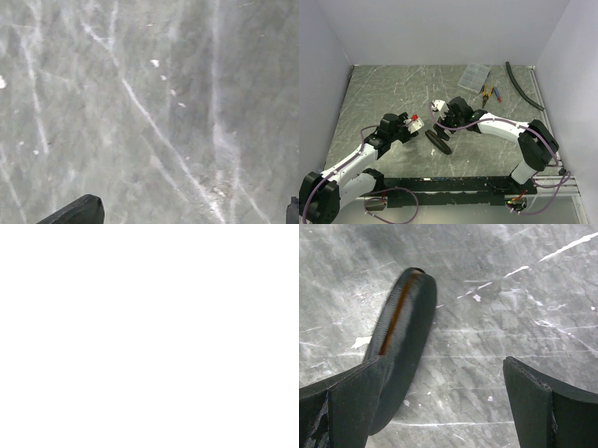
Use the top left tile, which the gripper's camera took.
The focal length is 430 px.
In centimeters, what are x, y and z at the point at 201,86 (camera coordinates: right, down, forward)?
(2.8, -1.4, 23.2)

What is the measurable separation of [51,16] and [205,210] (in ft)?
0.546

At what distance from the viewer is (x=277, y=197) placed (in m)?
0.202

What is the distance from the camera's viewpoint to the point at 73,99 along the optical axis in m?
0.286

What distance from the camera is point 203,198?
226mm

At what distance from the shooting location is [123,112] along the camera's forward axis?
26.2 cm

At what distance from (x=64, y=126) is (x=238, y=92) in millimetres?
124

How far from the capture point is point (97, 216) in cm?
14.3

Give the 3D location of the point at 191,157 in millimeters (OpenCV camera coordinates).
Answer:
(23, 25, 233)

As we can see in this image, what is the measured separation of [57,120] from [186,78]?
0.330 ft

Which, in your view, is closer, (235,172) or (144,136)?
(235,172)

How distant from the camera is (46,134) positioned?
0.982 feet

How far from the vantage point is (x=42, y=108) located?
11.92 inches

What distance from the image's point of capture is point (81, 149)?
280mm

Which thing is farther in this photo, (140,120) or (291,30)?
(140,120)

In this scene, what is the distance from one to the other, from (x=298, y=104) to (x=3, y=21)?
0.225 metres

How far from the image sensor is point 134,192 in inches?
9.98

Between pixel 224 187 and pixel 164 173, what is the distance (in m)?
0.039

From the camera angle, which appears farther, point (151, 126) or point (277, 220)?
point (151, 126)

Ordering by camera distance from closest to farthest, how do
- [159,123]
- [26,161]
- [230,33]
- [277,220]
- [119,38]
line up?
1. [277,220]
2. [230,33]
3. [159,123]
4. [119,38]
5. [26,161]

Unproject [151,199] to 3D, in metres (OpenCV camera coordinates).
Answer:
(0.001, 0.051, 0.246)

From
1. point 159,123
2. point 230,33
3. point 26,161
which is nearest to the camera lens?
point 230,33
